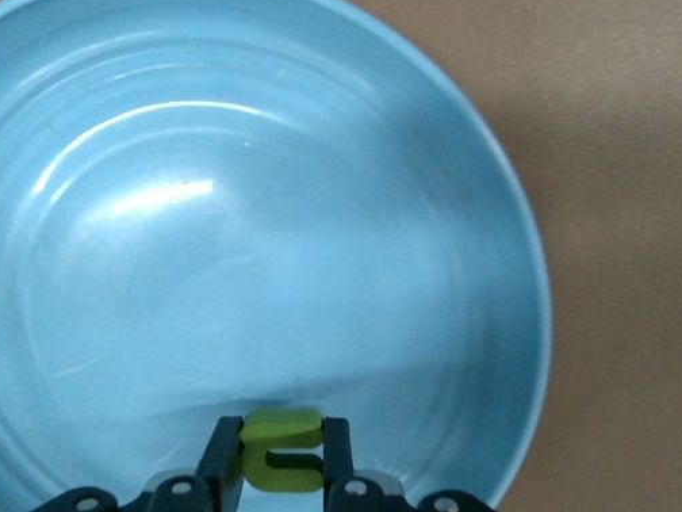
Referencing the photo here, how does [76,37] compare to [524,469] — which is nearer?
[76,37]

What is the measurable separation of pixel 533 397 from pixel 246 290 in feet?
0.290

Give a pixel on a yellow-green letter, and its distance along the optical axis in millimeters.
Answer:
[282, 477], 149 millimeters

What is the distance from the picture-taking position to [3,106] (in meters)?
0.143

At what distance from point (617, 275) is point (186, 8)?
0.484ft

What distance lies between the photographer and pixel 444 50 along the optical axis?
0.506 ft

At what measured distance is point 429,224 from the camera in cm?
15.4

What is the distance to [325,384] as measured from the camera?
6.57 inches

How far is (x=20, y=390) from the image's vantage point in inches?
6.52

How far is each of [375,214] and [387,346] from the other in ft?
0.135

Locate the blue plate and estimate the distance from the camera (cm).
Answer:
(215, 210), 15.7 cm

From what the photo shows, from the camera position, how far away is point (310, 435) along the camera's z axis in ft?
0.486

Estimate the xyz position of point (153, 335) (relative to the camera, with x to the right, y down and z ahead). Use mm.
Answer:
(-60, 25, 163)

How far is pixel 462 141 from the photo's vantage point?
13.6cm

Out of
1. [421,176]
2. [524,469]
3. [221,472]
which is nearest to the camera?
[221,472]

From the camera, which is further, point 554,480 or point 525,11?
point 554,480

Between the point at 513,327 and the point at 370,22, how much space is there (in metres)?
0.089

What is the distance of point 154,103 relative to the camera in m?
0.150

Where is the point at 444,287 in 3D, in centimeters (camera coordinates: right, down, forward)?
(3.1, 1.0, 15.7)
